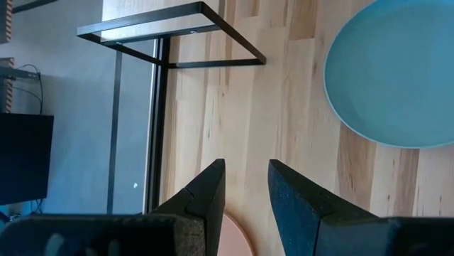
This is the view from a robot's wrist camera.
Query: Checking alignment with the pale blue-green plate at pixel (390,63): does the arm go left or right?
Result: Right
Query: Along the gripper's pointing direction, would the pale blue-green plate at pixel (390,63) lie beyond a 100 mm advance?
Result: Yes
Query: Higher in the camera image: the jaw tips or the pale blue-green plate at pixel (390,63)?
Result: The pale blue-green plate at pixel (390,63)
